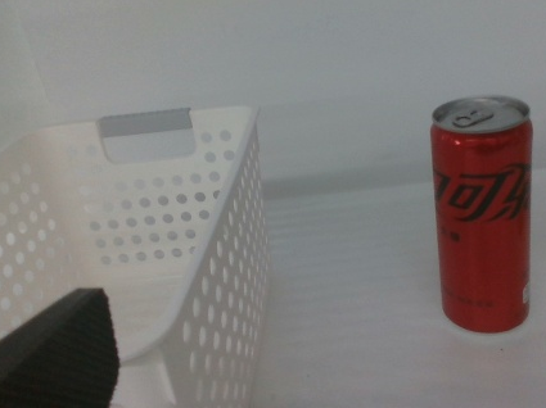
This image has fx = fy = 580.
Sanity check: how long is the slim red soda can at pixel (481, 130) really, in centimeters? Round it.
roughly 15 cm

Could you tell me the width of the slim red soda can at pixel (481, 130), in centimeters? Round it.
roughly 5 cm

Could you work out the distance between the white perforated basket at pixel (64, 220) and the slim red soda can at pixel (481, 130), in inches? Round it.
roughly 13 in

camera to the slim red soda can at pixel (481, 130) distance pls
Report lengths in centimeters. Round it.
roughly 31 cm

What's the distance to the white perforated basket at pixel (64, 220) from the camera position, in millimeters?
roughly 463 mm

